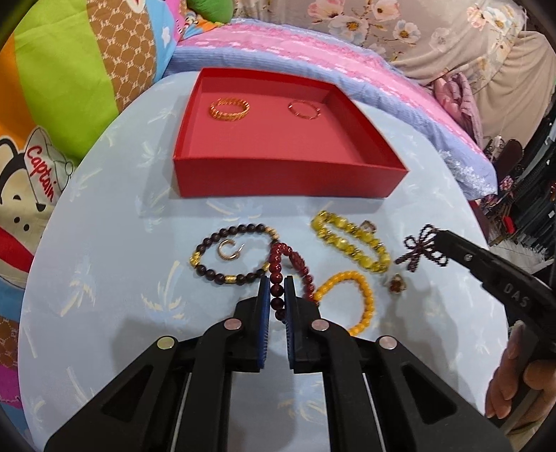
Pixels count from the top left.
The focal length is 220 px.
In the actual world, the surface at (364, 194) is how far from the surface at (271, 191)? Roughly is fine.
Just about 4 inches.
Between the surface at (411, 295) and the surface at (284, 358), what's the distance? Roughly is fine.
~6 inches
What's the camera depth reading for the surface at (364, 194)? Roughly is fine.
Roughly 9 inches.
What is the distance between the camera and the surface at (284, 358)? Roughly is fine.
I'd say 5 inches.
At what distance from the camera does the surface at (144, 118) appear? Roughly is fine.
Depth: 10 inches.
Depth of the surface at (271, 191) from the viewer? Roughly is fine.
Roughly 8 inches from the viewpoint.
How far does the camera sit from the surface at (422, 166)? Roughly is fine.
About 13 inches.
